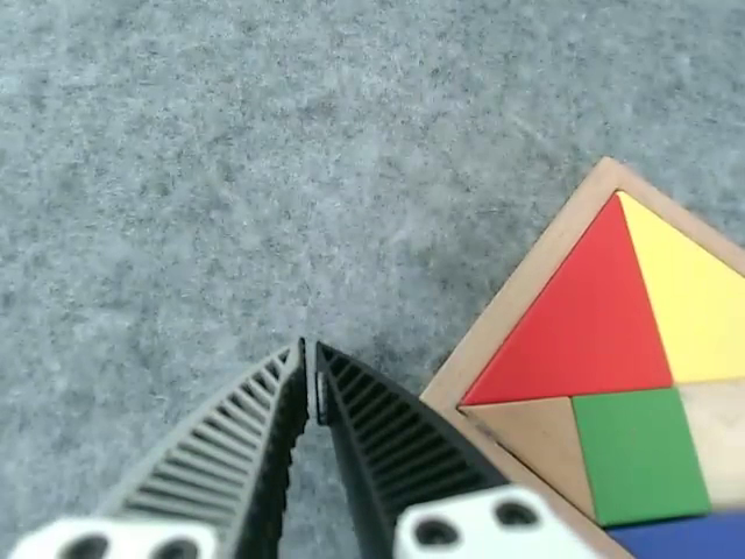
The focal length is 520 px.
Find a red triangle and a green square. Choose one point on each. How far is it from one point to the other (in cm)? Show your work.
Red triangle: pixel (586, 338), depth ≈ 16.3 cm
Green square: pixel (645, 476), depth ≈ 15.1 cm
Difference in the image plane ≈ 4.0 cm
Depth difference = 16.3 − 15.1 = 1.2 cm
Distance = √(difference in the image plane² + depth difference²) = √(4.0² + 1.2²) = 4.2 cm
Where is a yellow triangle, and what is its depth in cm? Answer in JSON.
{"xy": [696, 294], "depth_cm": 17.1}
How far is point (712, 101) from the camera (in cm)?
20.1
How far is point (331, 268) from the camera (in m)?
0.17
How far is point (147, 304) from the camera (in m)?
0.16
